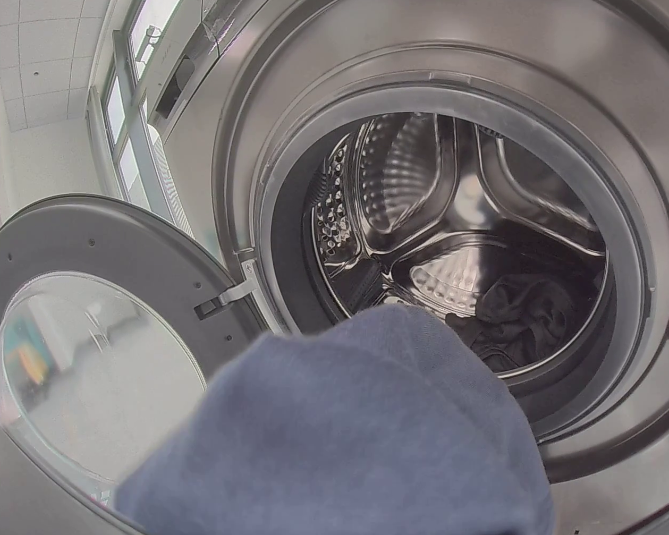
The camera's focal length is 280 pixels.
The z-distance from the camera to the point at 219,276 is 31 centimeters.
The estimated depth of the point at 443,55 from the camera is 11 centimeters.
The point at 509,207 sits 36 centimeters from the camera.
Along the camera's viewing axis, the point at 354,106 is 15 centimeters out.
